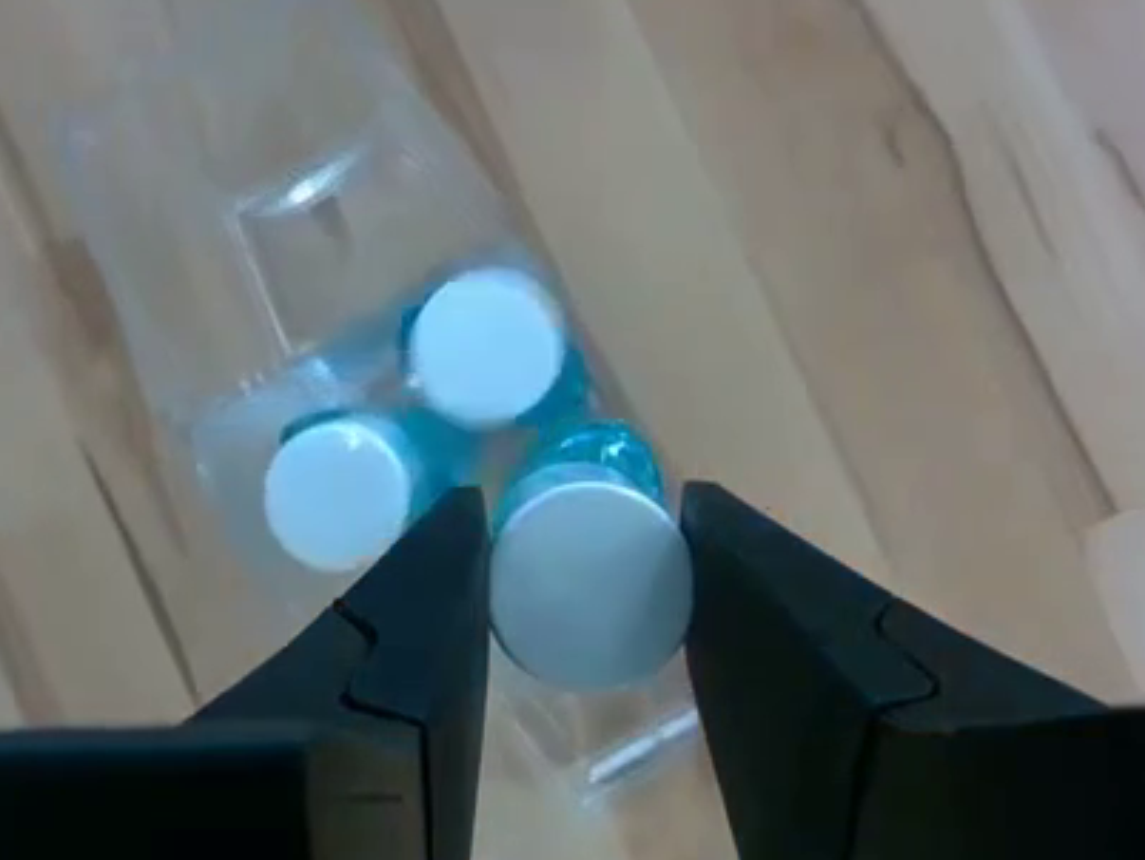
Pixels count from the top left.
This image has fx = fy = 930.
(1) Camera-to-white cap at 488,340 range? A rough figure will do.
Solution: 156 mm
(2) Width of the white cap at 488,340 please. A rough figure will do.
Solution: 27 mm
